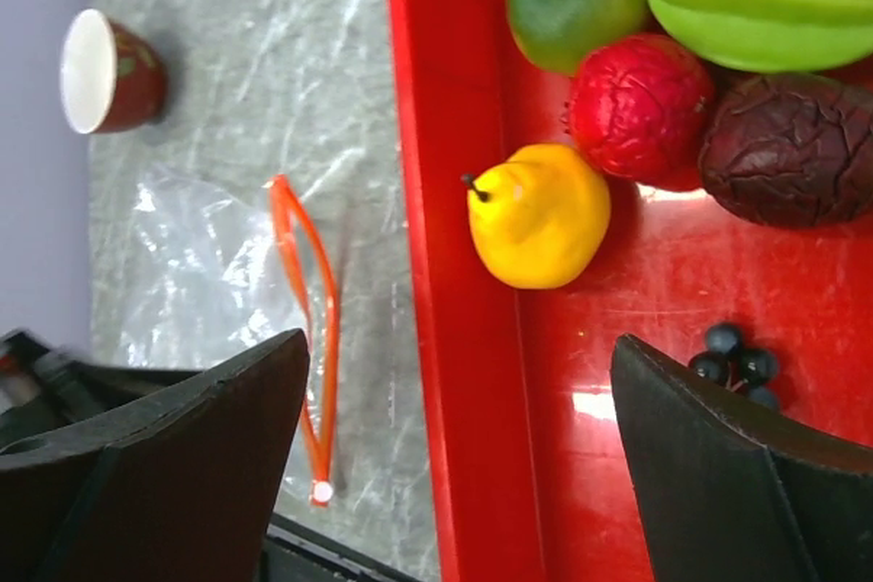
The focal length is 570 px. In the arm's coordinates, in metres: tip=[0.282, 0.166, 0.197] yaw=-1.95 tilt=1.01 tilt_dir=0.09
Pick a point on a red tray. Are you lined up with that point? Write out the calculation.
Red tray: pixel (540, 529)
Where the gripper would land if lowered vertically: (671, 306)
Error right in the image ≈ -0.076 m
Error up in the image ≈ -0.136 m
Image right, in the arm's axes = (cos(yaw), sin(yaw)) = (cos(-1.95), sin(-1.95)) = (-0.370, -0.929)
Image up, in the arm's axes = (-sin(yaw), cos(yaw)) = (0.929, -0.370)
Move = error right · image right + error up · image up = -0.076 · (-0.370, -0.929) + (-0.136) · (0.929, -0.370) = (-0.098, 0.121) m
Goal = tip + move = (0.282, 0.166) + (-0.098, 0.121) = (0.184, 0.287) m
Length of the move = √((-0.098)² + 0.121²) = 0.156 m
Lined up (within 0.02 m)? 0.156 ≥ 0.02, so no
